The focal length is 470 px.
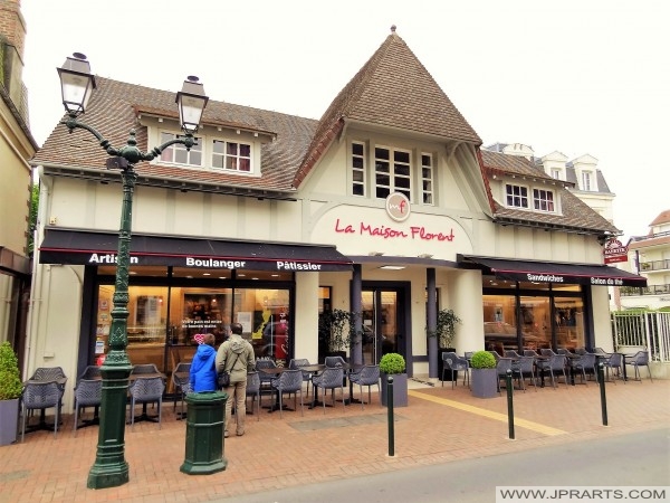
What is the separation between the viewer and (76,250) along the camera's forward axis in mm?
8703

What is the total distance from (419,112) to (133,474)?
35.6ft

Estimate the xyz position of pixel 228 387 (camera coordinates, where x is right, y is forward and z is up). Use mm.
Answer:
(-1757, 7746, -2235)

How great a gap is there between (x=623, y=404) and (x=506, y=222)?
5840mm

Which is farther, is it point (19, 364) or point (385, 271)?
point (385, 271)

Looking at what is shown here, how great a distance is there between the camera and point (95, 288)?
9977mm

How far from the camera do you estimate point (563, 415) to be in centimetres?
921

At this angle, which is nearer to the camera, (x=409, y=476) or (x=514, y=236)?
(x=409, y=476)

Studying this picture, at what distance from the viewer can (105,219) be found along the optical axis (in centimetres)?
1000

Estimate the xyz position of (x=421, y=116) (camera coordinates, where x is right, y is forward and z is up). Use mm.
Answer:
(2370, 12875, 3684)

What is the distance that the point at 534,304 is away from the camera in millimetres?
15359

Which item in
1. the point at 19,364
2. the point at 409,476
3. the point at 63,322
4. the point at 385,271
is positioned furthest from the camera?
the point at 385,271

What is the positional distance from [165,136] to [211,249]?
3175 millimetres

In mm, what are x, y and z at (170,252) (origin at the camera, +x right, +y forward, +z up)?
(-3350, 9562, -11)

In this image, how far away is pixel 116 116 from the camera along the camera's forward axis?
39.7ft

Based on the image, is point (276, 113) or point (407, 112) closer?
point (407, 112)

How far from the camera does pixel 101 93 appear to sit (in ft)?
43.1

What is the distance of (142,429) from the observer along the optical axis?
8.05 metres

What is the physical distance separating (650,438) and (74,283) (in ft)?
35.6

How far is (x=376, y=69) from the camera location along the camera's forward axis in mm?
13305

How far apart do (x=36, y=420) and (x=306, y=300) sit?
19.7 feet

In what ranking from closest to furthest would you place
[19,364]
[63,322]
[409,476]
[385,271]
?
[409,476], [63,322], [19,364], [385,271]

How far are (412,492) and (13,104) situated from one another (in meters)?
12.7
